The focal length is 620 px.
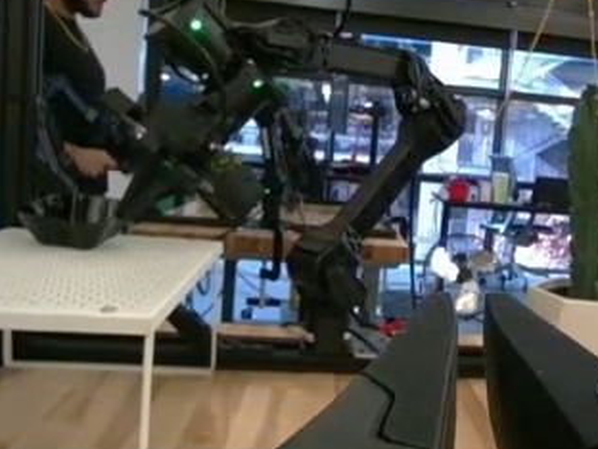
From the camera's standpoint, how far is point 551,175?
448.1 cm

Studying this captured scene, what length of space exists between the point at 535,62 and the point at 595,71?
0.464 m

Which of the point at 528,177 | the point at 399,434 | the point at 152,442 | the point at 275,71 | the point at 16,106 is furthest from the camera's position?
the point at 528,177

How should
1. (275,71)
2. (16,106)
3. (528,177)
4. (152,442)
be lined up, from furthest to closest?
1. (528,177)
2. (16,106)
3. (275,71)
4. (152,442)

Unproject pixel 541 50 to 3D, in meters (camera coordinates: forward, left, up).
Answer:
(4.411, -1.798, 1.300)

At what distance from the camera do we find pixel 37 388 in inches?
27.65

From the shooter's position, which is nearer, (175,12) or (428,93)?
(175,12)

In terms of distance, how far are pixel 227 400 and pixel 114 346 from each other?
0.568ft

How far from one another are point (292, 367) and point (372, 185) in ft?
0.804

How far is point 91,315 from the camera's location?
43.6 centimetres

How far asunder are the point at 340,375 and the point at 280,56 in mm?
375

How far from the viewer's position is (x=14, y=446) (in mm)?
579

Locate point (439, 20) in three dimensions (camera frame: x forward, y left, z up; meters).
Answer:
(4.472, -1.031, 1.501)

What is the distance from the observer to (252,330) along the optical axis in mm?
873

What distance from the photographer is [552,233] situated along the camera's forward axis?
456.0 cm

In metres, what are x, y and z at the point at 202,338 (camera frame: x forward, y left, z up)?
(0.780, 0.111, -0.135)

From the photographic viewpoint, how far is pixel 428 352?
3.13 inches

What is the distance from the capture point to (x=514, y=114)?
4481mm

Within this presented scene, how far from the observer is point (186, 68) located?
66.5 cm

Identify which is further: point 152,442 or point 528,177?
point 528,177

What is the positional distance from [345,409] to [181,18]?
2.033ft

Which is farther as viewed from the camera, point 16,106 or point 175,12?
point 16,106

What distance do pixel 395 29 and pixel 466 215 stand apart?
147.5cm
